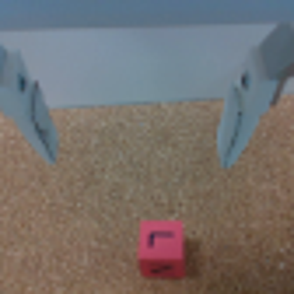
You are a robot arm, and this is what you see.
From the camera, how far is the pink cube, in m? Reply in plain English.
0.286 m, roughly.

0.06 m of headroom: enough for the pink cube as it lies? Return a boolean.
True

